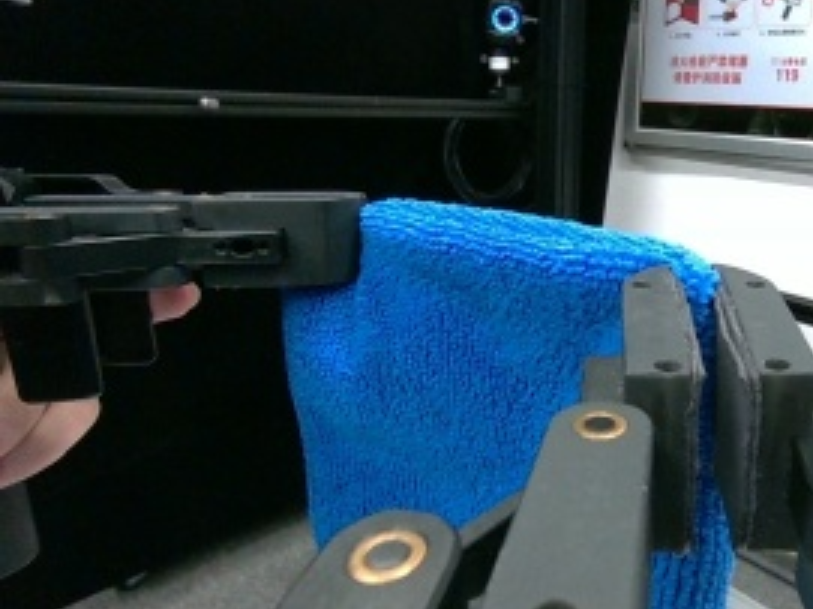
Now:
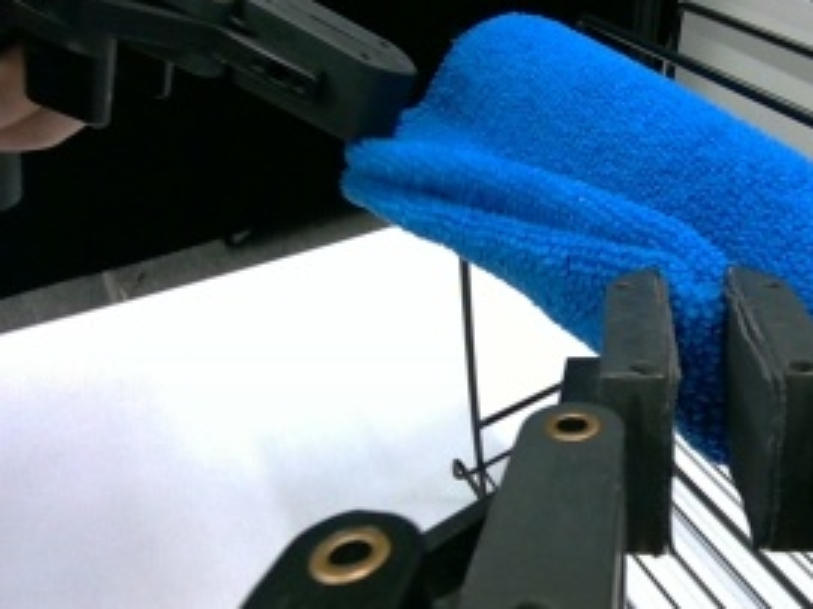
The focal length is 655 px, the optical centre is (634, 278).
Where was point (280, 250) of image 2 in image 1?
[182, 587]
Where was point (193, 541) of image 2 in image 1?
out of view
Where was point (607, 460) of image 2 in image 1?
on the gripper
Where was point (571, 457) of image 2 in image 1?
on the gripper
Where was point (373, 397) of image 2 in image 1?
out of view
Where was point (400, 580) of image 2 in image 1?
on the gripper
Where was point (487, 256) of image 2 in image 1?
moved
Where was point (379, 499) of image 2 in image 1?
out of view
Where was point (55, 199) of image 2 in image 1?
out of view
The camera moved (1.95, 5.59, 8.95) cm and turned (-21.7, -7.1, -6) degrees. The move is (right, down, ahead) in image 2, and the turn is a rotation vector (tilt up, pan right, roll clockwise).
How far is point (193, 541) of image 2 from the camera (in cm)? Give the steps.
In image 1: out of view, so can't triangulate
Estimated depth ≈ 33.8 cm
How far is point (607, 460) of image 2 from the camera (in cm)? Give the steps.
In image 1: it moves with the camera, so can't triangulate
Estimated depth ≈ 6.2 cm
